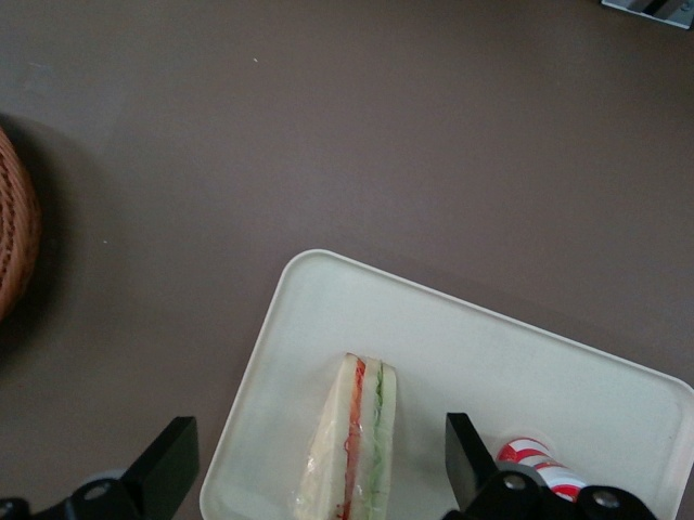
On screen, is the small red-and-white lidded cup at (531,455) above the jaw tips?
No.
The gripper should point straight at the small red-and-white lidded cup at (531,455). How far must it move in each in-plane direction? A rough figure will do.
Move 154 millimeters to the right and 120 millimeters down to align with the small red-and-white lidded cup at (531,455).
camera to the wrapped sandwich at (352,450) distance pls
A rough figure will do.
About 302 millimeters from the camera.
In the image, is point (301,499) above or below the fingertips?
In the image, point (301,499) is below the fingertips.
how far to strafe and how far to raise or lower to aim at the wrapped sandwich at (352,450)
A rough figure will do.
Shift 15 millimeters to the right and 102 millimeters down.
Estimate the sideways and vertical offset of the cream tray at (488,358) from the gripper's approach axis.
In the gripper frame, pointing the fingers straight at the cream tray at (488,358) calls for a shift of 134 millimeters to the right and 61 millimeters down.
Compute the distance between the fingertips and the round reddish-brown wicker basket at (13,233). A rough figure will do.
Something like 323 millimeters.
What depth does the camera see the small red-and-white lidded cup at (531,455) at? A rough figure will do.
Roughly 324 millimeters from the viewpoint.
